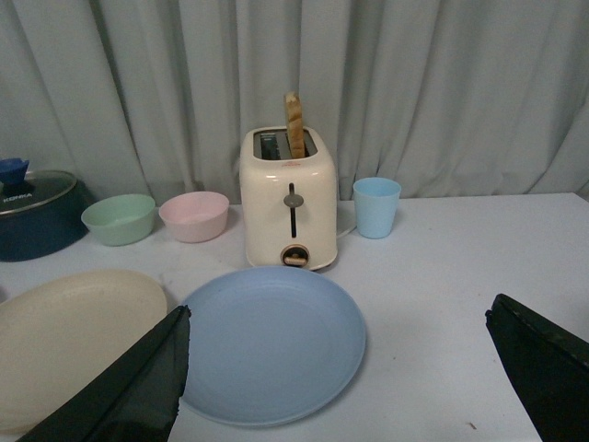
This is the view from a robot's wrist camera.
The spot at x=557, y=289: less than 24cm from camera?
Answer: nope
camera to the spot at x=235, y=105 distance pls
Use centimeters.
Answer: 61.7cm
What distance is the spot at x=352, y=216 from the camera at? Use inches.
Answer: 27.0in
